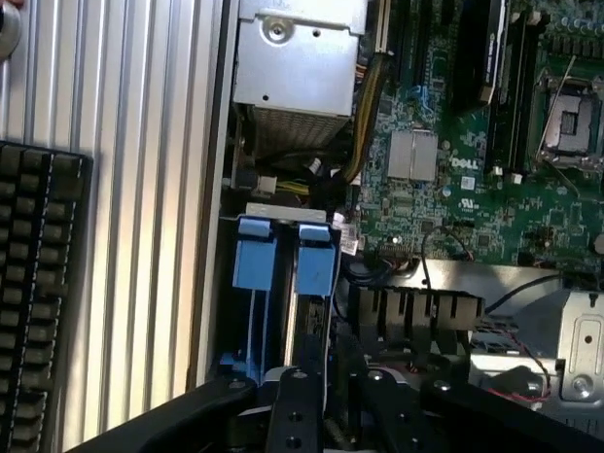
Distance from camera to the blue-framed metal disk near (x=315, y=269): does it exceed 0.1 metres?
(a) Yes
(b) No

a

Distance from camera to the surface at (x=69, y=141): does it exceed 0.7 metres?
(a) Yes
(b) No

b

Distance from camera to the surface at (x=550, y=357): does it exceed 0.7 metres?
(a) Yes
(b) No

b

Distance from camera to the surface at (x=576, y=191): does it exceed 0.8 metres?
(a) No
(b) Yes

a

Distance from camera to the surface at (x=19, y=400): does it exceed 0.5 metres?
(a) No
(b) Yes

a

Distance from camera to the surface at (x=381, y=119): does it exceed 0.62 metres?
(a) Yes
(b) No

b

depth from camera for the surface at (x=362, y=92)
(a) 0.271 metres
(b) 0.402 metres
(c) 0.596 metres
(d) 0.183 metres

a

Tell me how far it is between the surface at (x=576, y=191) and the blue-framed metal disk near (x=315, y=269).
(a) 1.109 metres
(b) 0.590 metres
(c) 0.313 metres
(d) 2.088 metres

c

